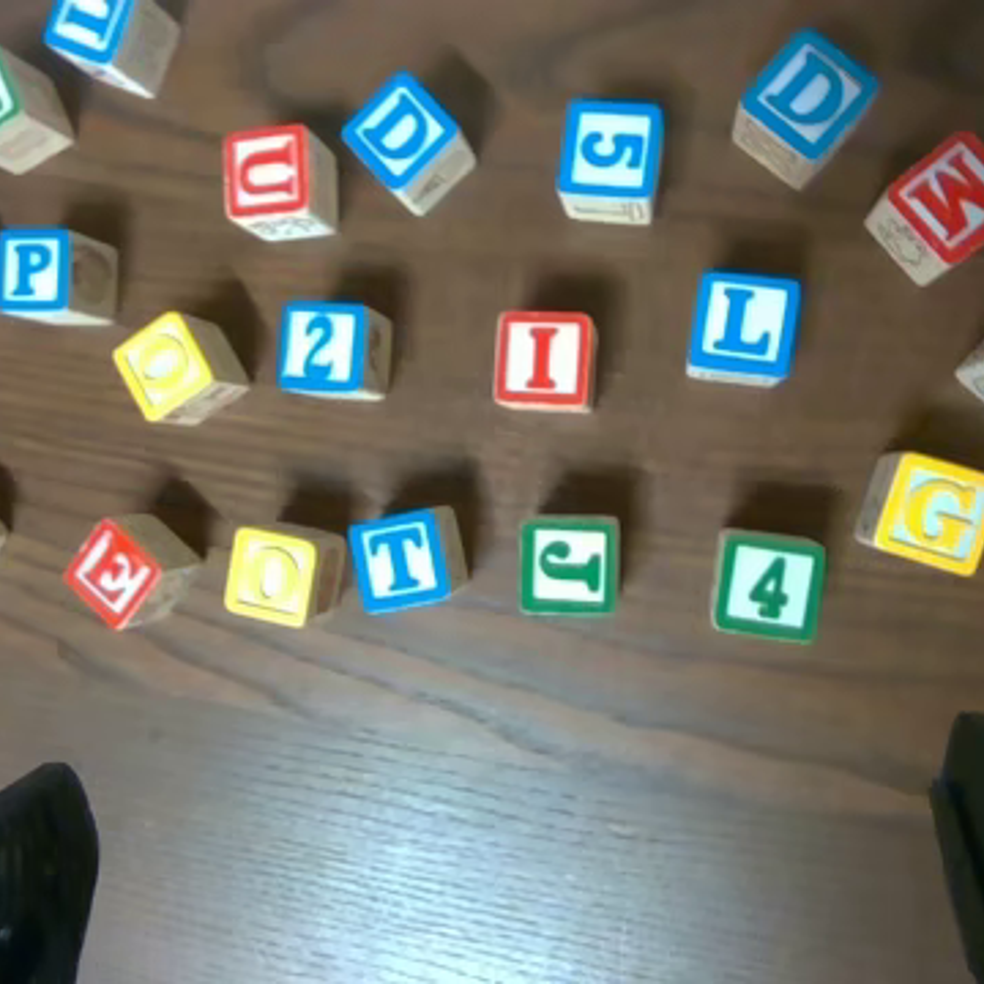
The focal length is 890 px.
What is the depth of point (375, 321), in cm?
30.8
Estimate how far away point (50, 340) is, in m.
0.353
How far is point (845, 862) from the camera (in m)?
0.297
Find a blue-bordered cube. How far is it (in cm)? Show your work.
Location: (613, 135)
Edges: (560, 156), (661, 166)
Size in the image = √((661 − 560)² + (166 − 156)²) = 101 px
Actual size ≈ 3.2 cm
Distance = focal length × actual size / size in the image = 890 × 3.2 / 101 = 28.2 cm
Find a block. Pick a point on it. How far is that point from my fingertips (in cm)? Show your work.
Where the fingertips would meet: pixel (483, 813), depth ≈ 9.5 cm
Block: pixel (952, 203), depth ≈ 26.0 cm
Forward = object depth − fingertip depth = 26.0 − 9.5 = 16.5 cm
Right of the fingertips ≈ 13.8 cm
Down from the fingertips ≈ -11.9 cm
Total distance = √(forward² + right² + down²) = √(16.5² + 13.8² + (-11.9)²) = 24.6 cm
